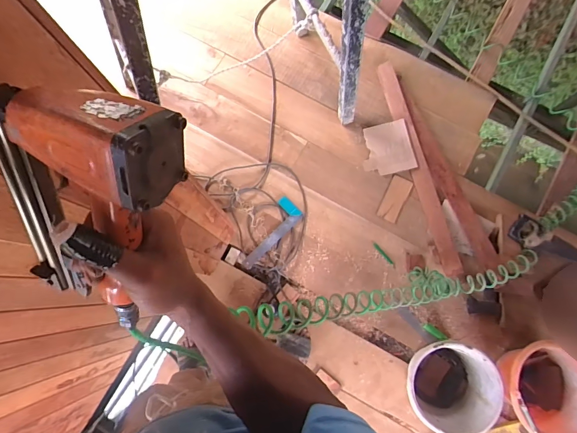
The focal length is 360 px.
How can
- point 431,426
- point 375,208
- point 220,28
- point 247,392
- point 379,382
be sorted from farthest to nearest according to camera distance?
point 220,28 > point 375,208 > point 379,382 > point 431,426 > point 247,392

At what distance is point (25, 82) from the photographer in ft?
1.070

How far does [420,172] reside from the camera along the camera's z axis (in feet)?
4.445

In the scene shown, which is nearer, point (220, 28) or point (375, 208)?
point (375, 208)

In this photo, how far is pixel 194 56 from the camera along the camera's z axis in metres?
1.558

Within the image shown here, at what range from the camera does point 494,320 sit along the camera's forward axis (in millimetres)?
1239

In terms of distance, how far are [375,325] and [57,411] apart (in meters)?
1.018

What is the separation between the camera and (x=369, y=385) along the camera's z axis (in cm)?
126.6

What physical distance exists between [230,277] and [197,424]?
3.159ft

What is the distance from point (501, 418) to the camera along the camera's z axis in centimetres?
117.8

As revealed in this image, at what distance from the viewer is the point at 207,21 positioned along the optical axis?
1.549m

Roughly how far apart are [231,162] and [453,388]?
111.9 centimetres

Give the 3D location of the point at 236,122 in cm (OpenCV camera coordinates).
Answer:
(-21.4, -38.9, 149.4)

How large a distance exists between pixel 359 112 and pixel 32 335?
1.248 meters

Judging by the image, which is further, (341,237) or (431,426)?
(341,237)

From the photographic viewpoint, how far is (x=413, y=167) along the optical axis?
1362 mm

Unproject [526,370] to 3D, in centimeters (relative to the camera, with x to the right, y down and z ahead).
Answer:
(74.3, 48.2, 113.0)

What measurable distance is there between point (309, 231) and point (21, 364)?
95.5 cm

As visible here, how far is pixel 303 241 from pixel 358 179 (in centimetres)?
32.7

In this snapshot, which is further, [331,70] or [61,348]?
[331,70]

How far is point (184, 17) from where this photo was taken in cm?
155.0

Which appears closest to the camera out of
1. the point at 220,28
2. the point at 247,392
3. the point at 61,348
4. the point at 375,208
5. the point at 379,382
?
the point at 247,392

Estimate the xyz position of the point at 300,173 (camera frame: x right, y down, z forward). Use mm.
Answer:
(47, -170, 1435)
